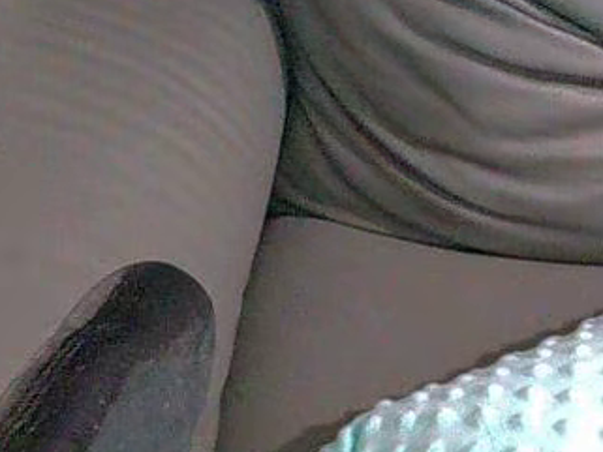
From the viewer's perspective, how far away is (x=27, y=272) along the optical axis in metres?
0.332

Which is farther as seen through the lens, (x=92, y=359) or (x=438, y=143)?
(x=438, y=143)

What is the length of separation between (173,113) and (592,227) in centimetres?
31.2

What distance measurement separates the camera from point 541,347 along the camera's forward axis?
14.98 inches

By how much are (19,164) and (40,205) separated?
0.026 meters

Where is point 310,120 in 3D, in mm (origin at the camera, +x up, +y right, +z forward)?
(77, 9, 569)

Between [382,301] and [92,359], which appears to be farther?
[382,301]

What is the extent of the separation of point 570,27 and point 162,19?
0.264 metres

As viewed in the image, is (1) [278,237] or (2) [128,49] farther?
(1) [278,237]

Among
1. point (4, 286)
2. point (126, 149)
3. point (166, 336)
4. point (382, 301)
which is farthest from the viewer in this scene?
point (382, 301)

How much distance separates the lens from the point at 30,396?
2.95 inches

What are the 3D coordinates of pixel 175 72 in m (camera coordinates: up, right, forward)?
(0.090, -0.072, 0.465)

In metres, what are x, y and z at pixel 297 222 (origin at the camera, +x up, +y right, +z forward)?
(0.002, -0.001, 0.581)

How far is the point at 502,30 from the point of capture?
1.634 ft

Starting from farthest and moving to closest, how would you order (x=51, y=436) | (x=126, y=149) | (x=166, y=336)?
(x=126, y=149) > (x=166, y=336) > (x=51, y=436)

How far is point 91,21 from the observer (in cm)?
46.4

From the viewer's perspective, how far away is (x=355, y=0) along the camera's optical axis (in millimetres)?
522

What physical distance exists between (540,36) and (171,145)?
0.828 ft

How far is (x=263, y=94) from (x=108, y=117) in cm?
14.1

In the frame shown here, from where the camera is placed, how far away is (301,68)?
56.9 centimetres

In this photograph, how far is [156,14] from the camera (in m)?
0.492

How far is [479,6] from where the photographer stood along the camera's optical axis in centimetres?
49.5

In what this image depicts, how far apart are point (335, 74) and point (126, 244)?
0.777ft
